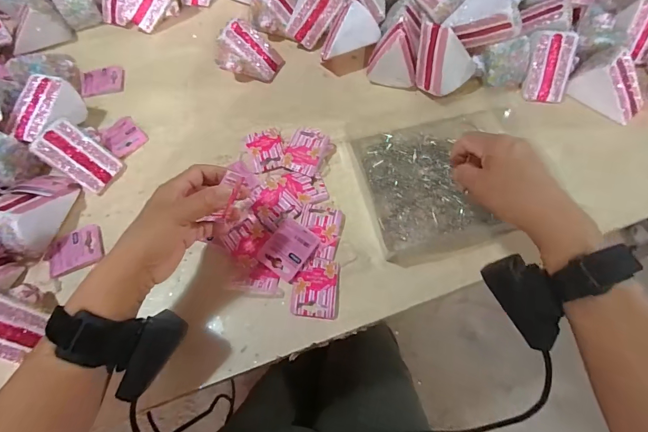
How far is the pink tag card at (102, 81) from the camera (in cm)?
54.0
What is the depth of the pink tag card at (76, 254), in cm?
41.3
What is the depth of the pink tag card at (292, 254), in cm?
40.3
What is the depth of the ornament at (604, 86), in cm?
48.8
